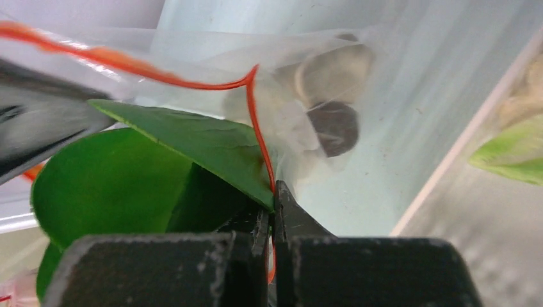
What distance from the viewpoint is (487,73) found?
24.5 cm

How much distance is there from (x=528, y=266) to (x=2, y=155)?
0.36 meters

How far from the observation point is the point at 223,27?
1.512ft

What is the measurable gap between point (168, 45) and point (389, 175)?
1.605ft

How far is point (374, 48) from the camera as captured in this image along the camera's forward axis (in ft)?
1.01

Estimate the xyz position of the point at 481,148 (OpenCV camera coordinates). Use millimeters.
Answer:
(158, -5, 207)

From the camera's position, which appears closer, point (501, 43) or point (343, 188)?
point (501, 43)

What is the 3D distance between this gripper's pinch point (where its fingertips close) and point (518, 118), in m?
0.17

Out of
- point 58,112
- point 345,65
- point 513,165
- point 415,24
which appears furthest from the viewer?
point 345,65

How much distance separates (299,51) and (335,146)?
0.449 feet

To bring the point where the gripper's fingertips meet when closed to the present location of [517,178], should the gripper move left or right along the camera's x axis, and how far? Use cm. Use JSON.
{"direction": "right", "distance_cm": 17.0}

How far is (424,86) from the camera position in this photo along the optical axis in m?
0.28

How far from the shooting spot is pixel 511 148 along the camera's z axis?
0.18 m

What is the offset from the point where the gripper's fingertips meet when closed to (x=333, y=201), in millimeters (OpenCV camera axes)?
(73, 39, 185)

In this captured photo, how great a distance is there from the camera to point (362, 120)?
31.5 cm

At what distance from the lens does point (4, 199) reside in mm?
360

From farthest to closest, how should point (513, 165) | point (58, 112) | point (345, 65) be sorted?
point (345, 65) > point (513, 165) > point (58, 112)

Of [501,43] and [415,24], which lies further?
[415,24]

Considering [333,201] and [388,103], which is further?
[333,201]

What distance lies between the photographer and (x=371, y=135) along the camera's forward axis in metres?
0.31

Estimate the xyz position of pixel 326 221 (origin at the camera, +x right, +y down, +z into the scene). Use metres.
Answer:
(0.065, 0.082, 0.339)

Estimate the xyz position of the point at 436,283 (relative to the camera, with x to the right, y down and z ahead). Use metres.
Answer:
(0.019, 0.015, 0.031)

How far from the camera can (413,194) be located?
0.28m

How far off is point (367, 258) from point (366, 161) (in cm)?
29.3

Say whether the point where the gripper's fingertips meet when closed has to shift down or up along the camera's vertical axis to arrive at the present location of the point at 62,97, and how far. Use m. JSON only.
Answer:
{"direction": "up", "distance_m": 0.043}

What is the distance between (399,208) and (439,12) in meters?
0.20

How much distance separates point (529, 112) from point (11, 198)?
0.55 meters
